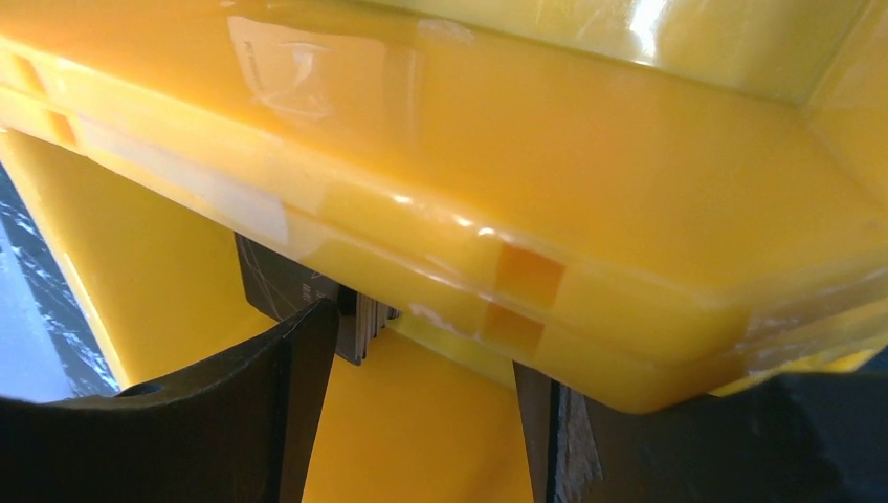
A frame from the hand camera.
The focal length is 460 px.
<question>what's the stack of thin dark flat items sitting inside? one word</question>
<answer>Bin</answer>
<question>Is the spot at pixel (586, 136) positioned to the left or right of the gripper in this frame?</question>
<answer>right</answer>
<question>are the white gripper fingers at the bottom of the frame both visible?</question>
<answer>Two gripper fingers are visible, but they're black, not white.</answer>
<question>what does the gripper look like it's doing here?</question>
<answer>It seems to be picking up or placing a stack of thin dark flat items in the lower yellow-orange compartment.</answer>
